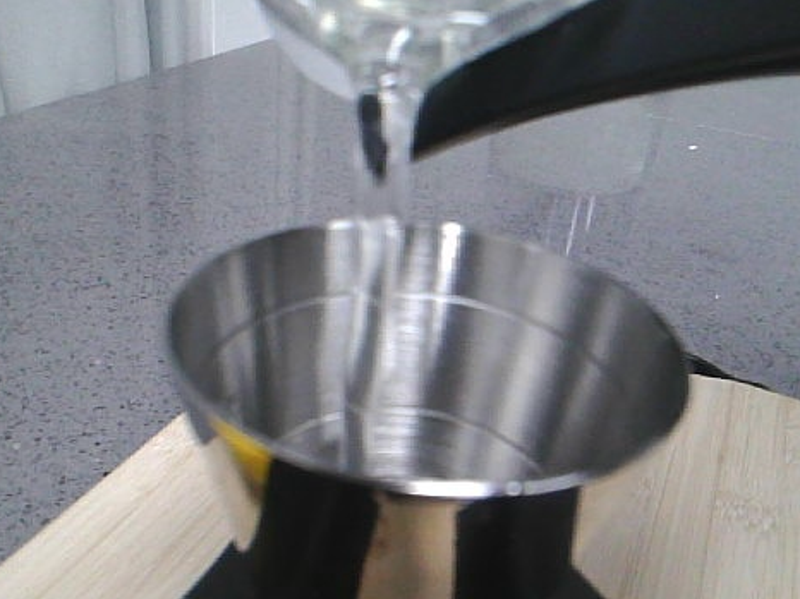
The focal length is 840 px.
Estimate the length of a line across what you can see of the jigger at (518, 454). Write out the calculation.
Physical size ≈ 3.9 cm
Edges: (234, 529), (682, 411)
Size in the image = √((682 - 234)² + (529 - 411)²) = 463 px
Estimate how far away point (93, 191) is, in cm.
50.1
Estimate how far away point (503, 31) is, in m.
0.082
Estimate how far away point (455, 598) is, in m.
0.066
